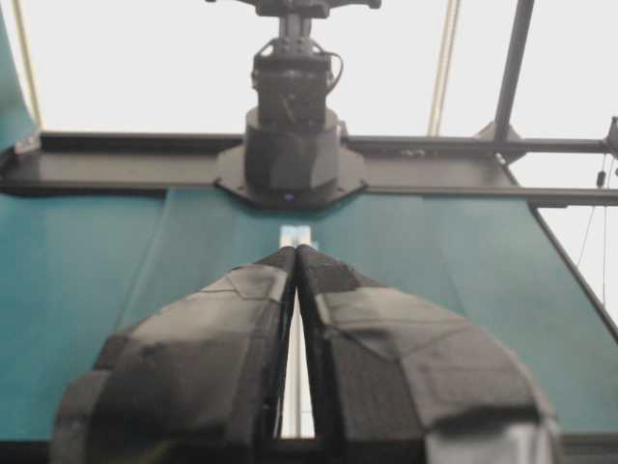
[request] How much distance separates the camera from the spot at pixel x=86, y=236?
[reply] 59.9 centimetres from the camera.
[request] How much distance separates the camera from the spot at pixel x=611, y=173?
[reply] 76.4 centimetres from the camera.
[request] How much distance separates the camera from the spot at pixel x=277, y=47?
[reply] 55.3 centimetres from the camera.
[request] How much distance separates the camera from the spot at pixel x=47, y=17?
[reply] 120.3 centimetres from the camera.
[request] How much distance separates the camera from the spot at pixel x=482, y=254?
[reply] 59.8 centimetres from the camera.
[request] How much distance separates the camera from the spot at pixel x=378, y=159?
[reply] 75.4 centimetres from the camera.
